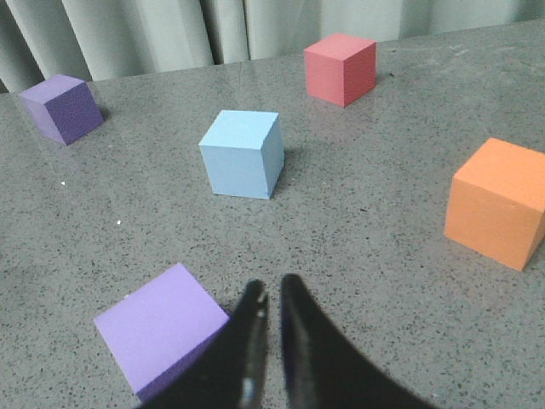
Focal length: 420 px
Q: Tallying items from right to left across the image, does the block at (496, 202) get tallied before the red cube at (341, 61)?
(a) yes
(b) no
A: a
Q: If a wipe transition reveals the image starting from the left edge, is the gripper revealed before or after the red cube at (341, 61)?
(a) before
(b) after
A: a
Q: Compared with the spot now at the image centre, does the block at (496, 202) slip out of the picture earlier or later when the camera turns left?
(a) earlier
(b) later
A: a
